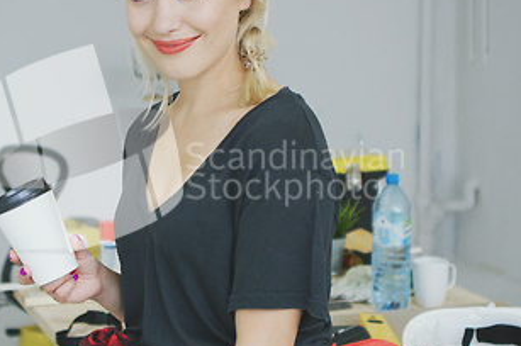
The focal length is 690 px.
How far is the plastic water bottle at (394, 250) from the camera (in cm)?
181.1
